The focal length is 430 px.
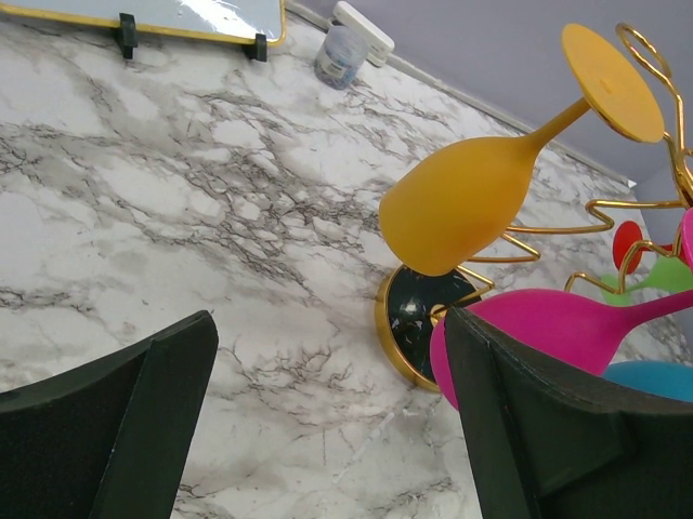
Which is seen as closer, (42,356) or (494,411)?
(494,411)

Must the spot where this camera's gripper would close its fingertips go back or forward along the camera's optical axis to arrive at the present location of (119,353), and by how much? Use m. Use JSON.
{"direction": "back", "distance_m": 0.050}

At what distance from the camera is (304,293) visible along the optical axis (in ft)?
1.412

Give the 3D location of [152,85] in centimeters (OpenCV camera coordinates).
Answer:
(-21.0, -19.0, 44.4)

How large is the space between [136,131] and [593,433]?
1.503 feet

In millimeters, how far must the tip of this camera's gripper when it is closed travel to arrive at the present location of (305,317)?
275

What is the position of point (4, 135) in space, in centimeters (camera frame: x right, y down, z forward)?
(-29.3, -11.0, 35.5)

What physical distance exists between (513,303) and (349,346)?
8.25 inches

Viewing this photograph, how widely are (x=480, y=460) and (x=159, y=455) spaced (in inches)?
3.23

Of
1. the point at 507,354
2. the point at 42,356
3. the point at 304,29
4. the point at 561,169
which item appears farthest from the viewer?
the point at 561,169

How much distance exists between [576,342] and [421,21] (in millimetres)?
595

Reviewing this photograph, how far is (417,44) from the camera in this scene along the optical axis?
68.4 cm

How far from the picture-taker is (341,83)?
0.575 metres

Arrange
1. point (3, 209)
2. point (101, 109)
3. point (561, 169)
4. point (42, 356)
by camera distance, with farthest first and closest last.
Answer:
1. point (561, 169)
2. point (101, 109)
3. point (3, 209)
4. point (42, 356)

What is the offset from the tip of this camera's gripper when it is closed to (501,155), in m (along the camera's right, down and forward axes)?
(0.100, -0.086, 0.110)

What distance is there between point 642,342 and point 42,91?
0.872m

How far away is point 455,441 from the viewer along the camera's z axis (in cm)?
44.4

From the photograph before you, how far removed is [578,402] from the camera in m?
0.068

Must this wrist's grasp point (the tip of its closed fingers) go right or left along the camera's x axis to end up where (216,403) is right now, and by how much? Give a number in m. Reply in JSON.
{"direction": "left", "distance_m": 0.104}

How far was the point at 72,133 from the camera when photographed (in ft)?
1.257

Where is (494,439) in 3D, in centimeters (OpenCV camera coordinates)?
(3.5, 4.2, 10.2)

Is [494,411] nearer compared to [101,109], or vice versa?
[494,411]

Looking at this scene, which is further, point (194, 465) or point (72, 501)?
point (194, 465)

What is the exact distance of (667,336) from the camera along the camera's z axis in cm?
73.5

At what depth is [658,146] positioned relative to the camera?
0.859m

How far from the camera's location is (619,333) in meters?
0.221

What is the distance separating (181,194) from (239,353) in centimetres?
16.5
